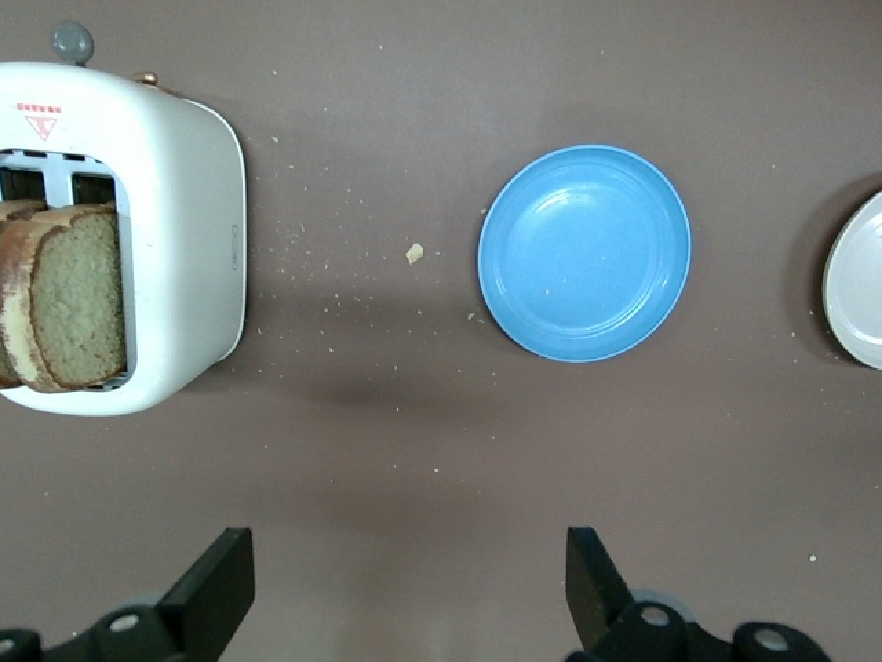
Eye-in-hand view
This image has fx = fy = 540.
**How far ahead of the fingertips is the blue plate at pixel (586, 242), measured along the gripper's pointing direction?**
34.7 cm

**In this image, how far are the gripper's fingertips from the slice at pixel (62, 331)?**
25.5 cm

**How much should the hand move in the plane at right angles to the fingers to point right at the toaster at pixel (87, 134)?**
20.2 cm left, 16.8 cm up

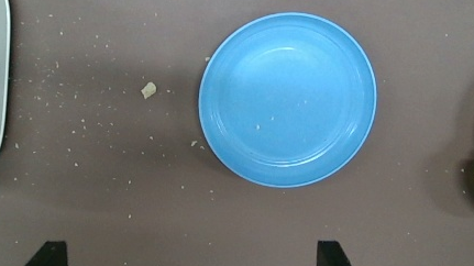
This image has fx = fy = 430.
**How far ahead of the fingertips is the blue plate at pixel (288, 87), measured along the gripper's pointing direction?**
32.4 cm

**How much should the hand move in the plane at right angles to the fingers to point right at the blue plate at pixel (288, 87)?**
8.7 cm right, 3.6 cm up

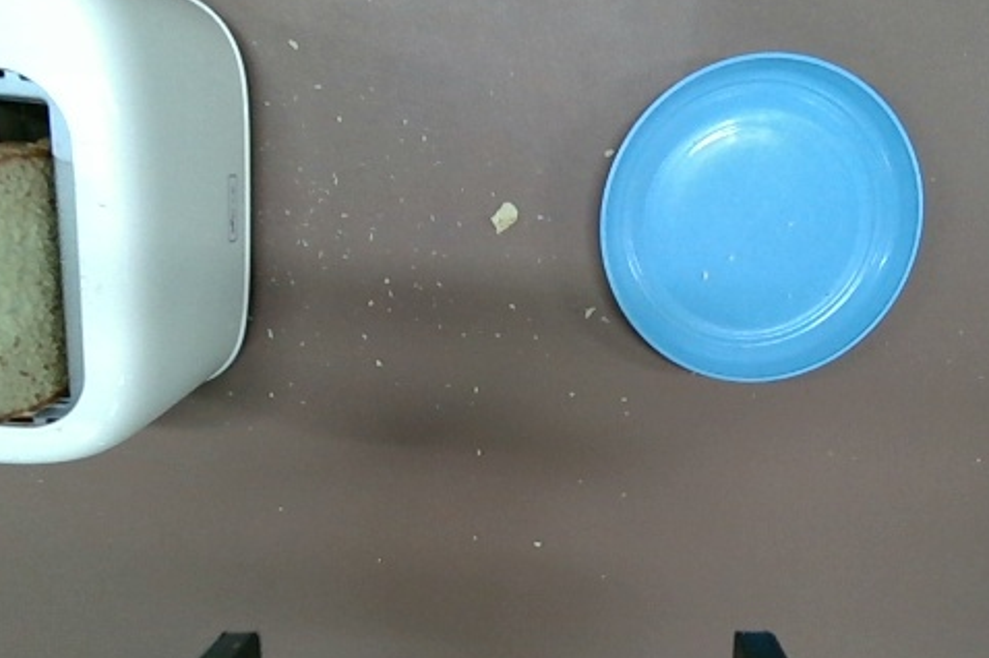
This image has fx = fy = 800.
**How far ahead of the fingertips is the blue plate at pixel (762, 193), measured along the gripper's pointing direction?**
34.3 cm

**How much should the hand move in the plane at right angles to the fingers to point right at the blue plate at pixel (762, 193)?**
14.0 cm right, 12.7 cm up

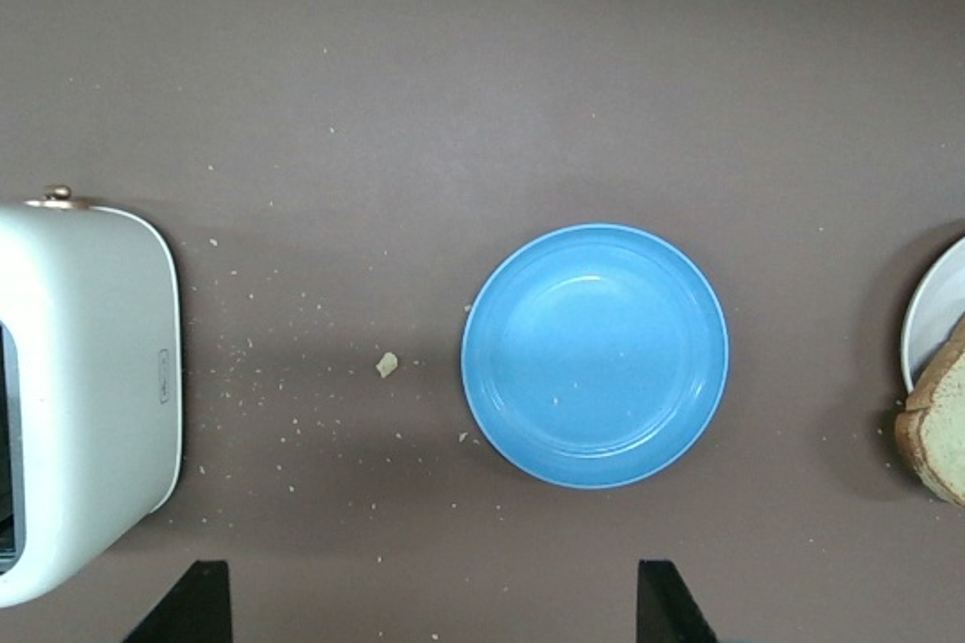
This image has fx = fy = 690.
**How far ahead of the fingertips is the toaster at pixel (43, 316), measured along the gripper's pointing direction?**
19.6 cm

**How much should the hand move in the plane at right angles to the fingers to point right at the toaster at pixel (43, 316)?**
21.7 cm left, 4.4 cm up

